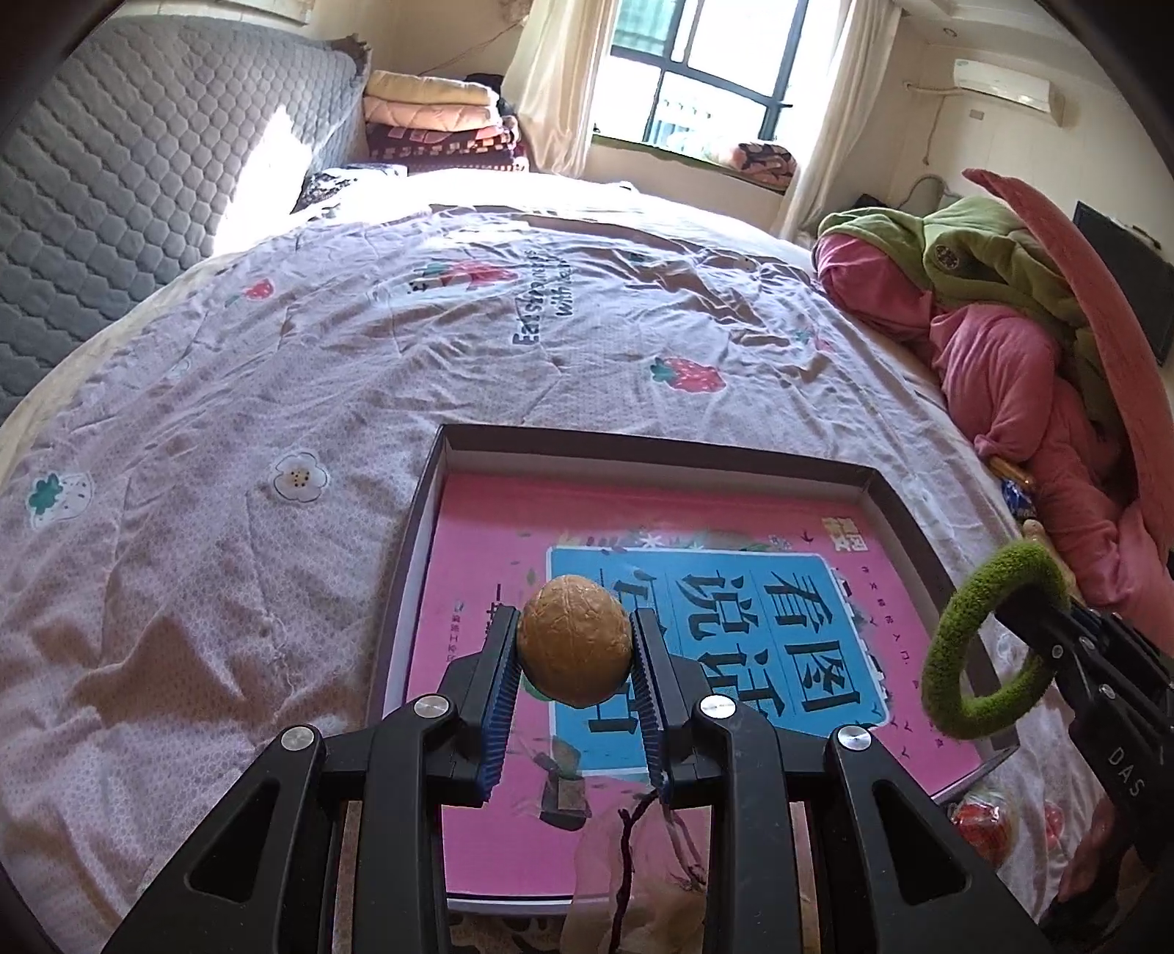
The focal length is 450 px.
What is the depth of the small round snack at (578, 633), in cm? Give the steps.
Actual size ~ 2.9 cm
Edges: (552, 698), (598, 584)
Apparent size = sqrt((598 - 552)**2 + (698 - 584)**2) = 123 px
Depth = focal length * actual size / apparent size = 450 * 2.9 / 123 = 10.6 cm
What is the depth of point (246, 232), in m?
0.615
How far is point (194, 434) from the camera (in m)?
0.216
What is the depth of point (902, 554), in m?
0.249
